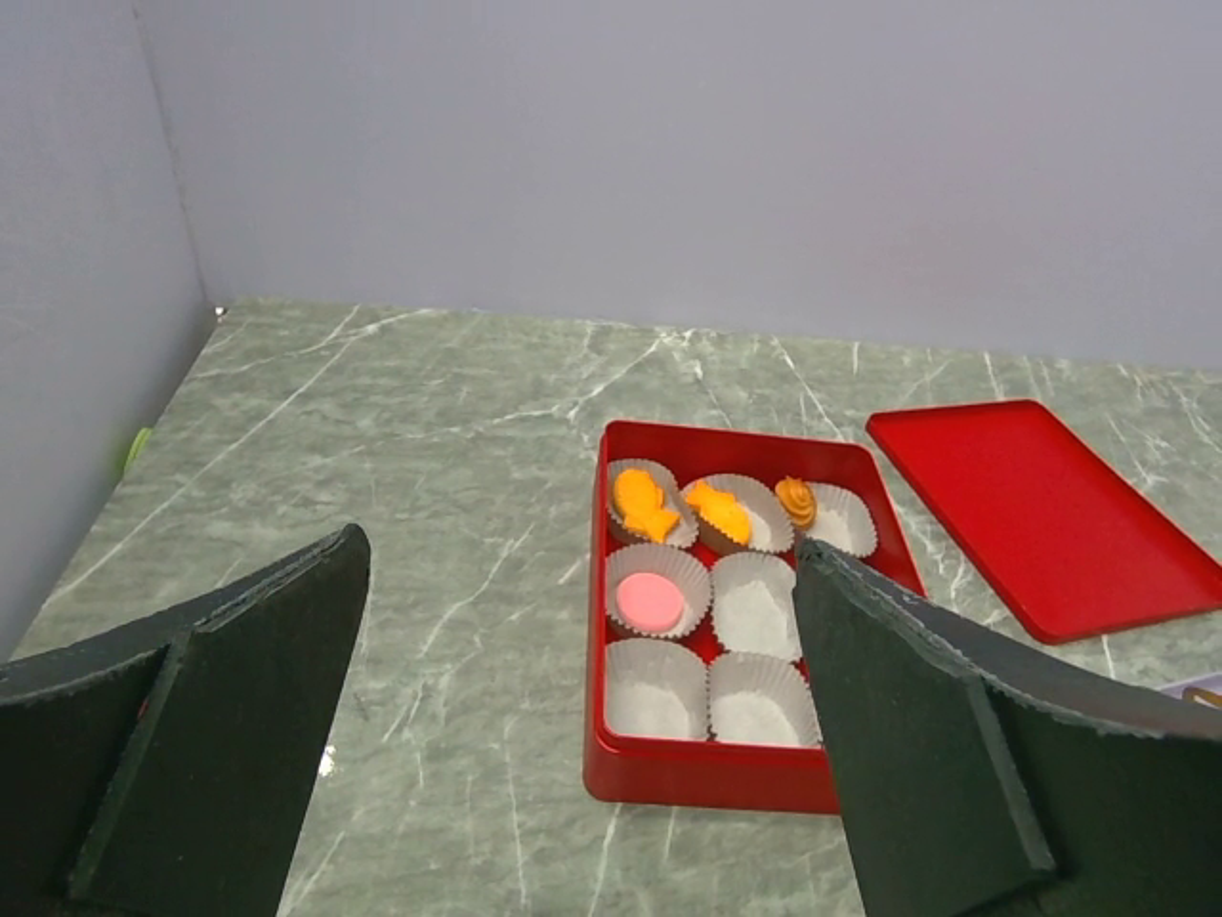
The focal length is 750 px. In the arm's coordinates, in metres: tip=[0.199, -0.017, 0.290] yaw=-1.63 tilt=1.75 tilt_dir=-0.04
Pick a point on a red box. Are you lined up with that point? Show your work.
Red box: pixel (625, 768)
Going straight down, the gripper lands: below the picture
Gap right in the picture ≈ 0.046 m
Gap up in the picture ≈ 0.082 m
Picture right, in the arm's axes = (cos(yaw), sin(yaw)) = (cos(-1.63), sin(-1.63)) = (-0.059, -0.998)
Picture up, in the arm's axes = (-sin(yaw), cos(yaw)) = (0.998, -0.059)
Move = gap right × picture right + gap up × picture up = 0.046 × (-0.059, -0.998) + 0.082 × (0.998, -0.059) = (0.079, -0.051) m
New position = tip + move = (0.199, -0.017) + (0.079, -0.051) = (0.278, -0.068) m
Distance to move = √(0.079² + (-0.051)²) = 0.094 m
Lined up (within 0.02 m)? 0.094 ≥ 0.02, so no
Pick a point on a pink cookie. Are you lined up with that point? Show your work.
Pink cookie: pixel (646, 597)
Going straight down, the gripper lands: below the picture
Gap right in the picture ≈ 0.065 m
Gap up in the picture ≈ 0.215 m
Picture right, in the arm's axes = (cos(yaw), sin(yaw)) = (cos(-1.63), sin(-1.63)) = (-0.059, -0.998)
Picture up, in the arm's axes = (-sin(yaw), cos(yaw)) = (0.998, -0.059)
Move = gap right × picture right + gap up × picture up = 0.065 × (-0.059, -0.998) + 0.215 × (0.998, -0.059) = (0.211, -0.078) m
New position = tip + move = (0.199, -0.017) + (0.211, -0.078) = (0.410, -0.095) m
Distance to move = √(0.211² + (-0.078)²) = 0.225 m
Lined up (within 0.02 m)? 0.225 ≥ 0.02, so no
